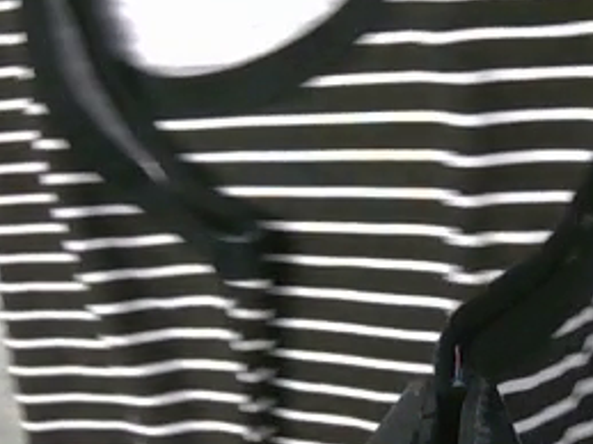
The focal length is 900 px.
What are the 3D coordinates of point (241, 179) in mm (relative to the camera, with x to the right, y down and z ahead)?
(-14, -11, 257)

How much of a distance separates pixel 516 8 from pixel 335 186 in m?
0.067

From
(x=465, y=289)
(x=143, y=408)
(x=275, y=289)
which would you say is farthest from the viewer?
(x=143, y=408)

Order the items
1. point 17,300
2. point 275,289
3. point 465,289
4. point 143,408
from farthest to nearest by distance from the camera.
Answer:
1. point 17,300
2. point 143,408
3. point 275,289
4. point 465,289

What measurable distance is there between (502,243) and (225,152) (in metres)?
0.086

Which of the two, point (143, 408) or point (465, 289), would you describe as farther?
point (143, 408)

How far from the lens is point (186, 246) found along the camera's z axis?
26.9 centimetres

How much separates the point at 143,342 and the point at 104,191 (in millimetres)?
46

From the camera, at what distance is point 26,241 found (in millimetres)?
306

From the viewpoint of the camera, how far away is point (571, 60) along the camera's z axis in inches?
7.69

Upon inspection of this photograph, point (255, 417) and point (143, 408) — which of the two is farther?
point (143, 408)

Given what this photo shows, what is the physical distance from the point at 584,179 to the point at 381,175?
55 mm

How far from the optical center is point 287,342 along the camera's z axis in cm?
26.0

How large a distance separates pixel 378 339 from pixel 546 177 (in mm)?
68

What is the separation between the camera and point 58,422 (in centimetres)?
31.4

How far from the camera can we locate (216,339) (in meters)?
0.270

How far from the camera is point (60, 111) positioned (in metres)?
0.288

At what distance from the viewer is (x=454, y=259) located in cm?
22.2

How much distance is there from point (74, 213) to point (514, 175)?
141mm

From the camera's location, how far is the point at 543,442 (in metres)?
0.204

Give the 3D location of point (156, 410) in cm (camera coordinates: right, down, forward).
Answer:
(-4.2, 5.9, 28.8)

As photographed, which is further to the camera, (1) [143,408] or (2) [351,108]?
(1) [143,408]

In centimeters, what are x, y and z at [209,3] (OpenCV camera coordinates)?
(-2.2, -5.8, 25.3)
